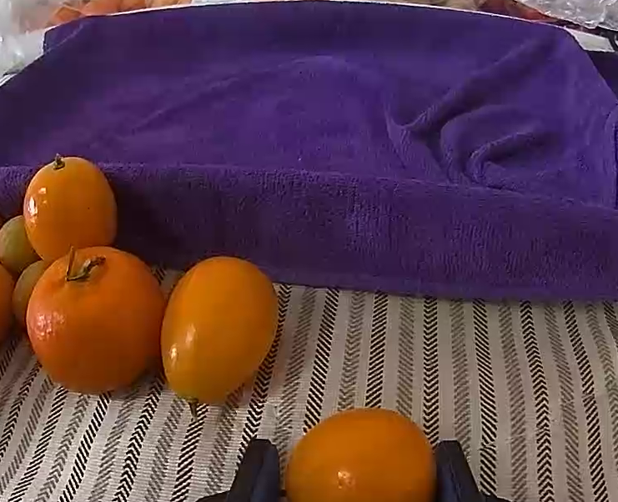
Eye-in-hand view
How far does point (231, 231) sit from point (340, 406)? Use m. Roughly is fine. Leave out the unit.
0.07
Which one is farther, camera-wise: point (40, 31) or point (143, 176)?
point (40, 31)
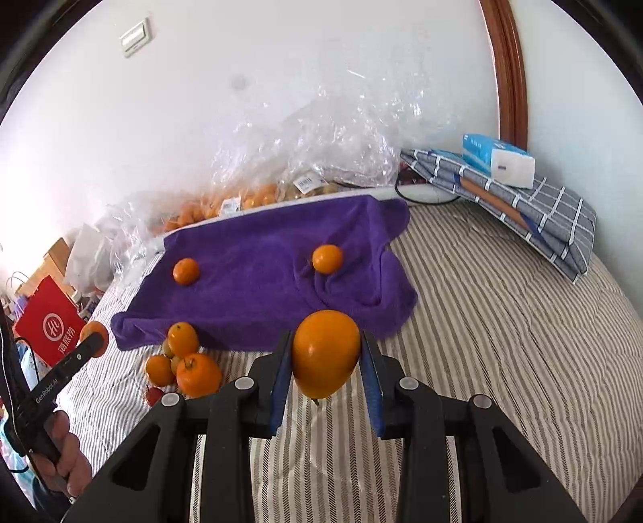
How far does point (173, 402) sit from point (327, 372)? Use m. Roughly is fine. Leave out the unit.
0.06
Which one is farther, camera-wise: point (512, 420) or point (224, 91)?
point (224, 91)
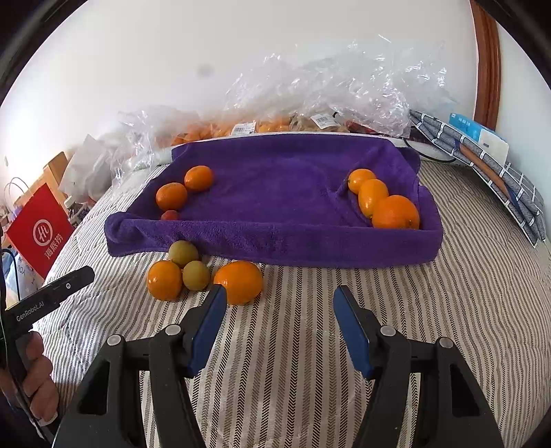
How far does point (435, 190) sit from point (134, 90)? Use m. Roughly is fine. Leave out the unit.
0.72
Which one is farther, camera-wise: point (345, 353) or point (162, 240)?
point (162, 240)
